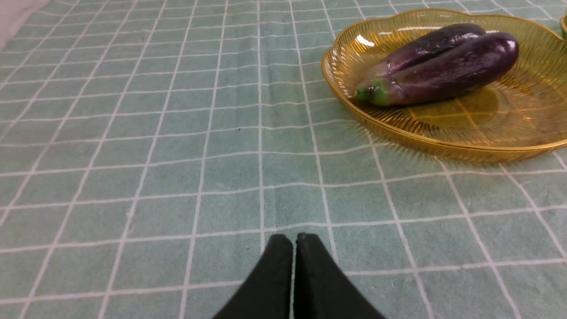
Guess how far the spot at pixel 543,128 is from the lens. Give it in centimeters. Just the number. 34.9
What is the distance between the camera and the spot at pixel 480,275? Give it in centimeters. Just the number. 24.6
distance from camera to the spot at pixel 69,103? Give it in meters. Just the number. 0.417
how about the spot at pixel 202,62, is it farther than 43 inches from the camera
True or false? False
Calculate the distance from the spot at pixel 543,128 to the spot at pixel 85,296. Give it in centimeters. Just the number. 37.9
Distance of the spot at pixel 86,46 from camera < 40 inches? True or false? True
